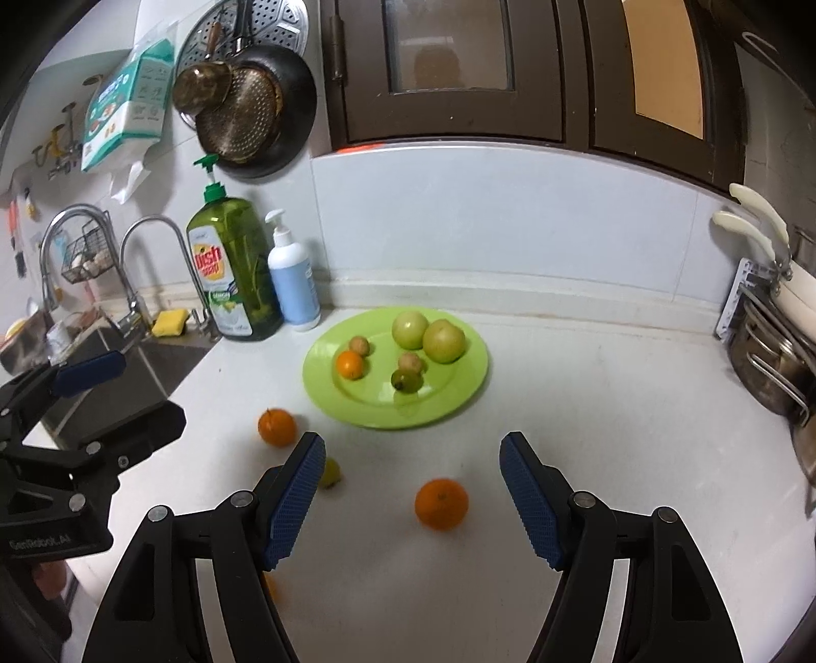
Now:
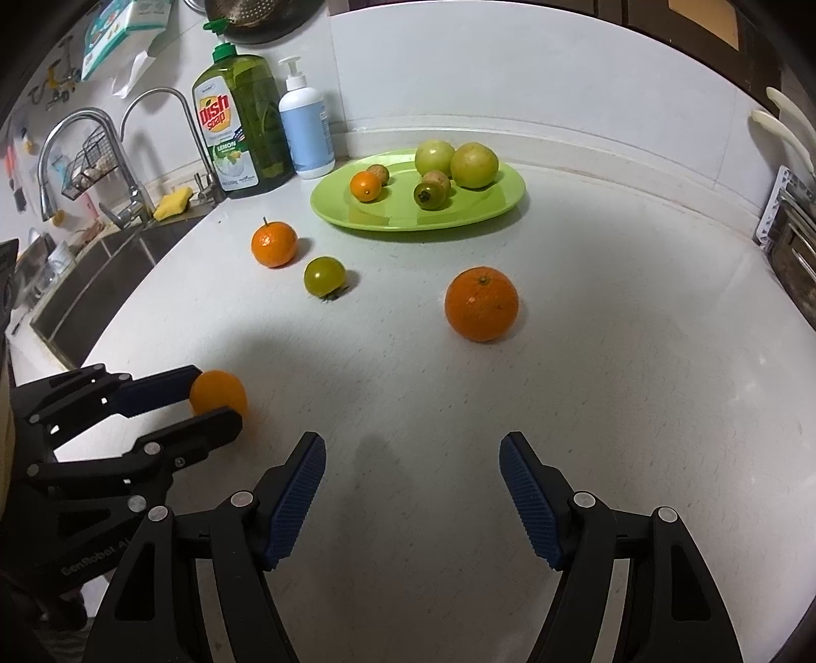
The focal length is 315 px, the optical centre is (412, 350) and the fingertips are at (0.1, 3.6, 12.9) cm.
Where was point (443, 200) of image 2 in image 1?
[417, 383]
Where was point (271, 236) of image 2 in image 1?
[273, 423]
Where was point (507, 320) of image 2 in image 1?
[460, 520]
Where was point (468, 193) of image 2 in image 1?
[438, 368]
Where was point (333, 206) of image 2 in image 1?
[322, 386]
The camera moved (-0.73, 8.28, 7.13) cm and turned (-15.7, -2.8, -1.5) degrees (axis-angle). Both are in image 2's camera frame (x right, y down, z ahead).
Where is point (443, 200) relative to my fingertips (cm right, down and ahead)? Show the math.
Same point in image 1: (417, 383)
Lens distortion: too large to triangulate
Estimated depth ≈ 26.4 cm
Right of the camera ≈ 2.9 cm
Down from the camera ≈ -13.7 cm
Offset = (right, down, depth) - fingertips = (2.9, -13.7, 26.4) - (0.1, 3.6, 12.9) = (2.8, -17.3, 13.5) cm
Would closing now pinch that exact spot? no
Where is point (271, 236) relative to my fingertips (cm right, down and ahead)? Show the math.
Same point in image 1: (273, 423)
Lens distortion: too large to triangulate
Estimated depth ≈ 22.5 cm
Right of the camera ≈ -11.5 cm
Down from the camera ≈ -9.3 cm
Offset = (right, down, depth) - fingertips = (-11.5, -9.3, 22.5) - (0.1, 3.6, 12.9) = (-11.6, -12.9, 9.6) cm
Would closing now pinch that exact spot? no
